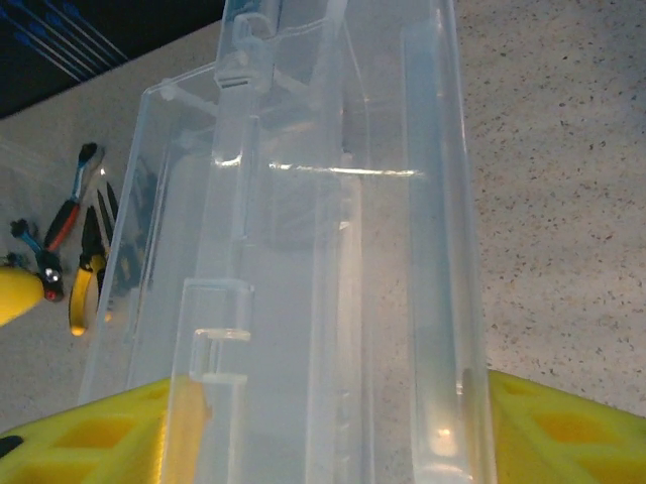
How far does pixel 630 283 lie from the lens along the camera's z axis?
9.03 inches

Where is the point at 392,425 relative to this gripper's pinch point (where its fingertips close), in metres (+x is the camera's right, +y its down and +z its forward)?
(0.044, 0.085, 0.170)

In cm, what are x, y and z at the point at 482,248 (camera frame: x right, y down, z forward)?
(10.9, 0.2, 27.2)

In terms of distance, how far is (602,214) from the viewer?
247 mm

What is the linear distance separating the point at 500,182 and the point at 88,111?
583 millimetres

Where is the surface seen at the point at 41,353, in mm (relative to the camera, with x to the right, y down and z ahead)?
(-329, 125, 455)

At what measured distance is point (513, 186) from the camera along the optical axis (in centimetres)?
27.5

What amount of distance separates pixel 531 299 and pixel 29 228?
0.629 metres

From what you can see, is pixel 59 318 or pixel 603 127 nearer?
pixel 603 127

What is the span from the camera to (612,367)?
0.221 m

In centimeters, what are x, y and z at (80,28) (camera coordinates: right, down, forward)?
(-33.3, -29.7, 53.3)

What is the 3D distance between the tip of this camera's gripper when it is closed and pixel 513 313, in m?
0.199

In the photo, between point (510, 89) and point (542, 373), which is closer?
point (542, 373)

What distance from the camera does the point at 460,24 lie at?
0.336m

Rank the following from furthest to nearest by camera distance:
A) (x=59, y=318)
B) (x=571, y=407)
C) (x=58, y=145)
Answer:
(x=58, y=145)
(x=59, y=318)
(x=571, y=407)

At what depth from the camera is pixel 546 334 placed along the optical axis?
0.785ft

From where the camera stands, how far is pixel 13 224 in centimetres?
53.5

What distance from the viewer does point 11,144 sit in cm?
66.5

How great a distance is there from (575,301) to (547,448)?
21.6 cm

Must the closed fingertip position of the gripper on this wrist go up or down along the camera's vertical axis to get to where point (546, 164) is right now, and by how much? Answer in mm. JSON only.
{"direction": "up", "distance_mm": 91}

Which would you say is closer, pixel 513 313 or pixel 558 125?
pixel 513 313

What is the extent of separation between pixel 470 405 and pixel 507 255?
213 mm

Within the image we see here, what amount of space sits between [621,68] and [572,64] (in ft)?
0.097

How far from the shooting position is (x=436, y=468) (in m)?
0.078

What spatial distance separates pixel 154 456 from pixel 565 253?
26.2 cm

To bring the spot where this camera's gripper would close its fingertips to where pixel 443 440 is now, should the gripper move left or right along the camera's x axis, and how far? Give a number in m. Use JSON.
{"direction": "right", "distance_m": 0.022}

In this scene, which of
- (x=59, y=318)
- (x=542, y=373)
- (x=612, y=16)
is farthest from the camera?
(x=59, y=318)
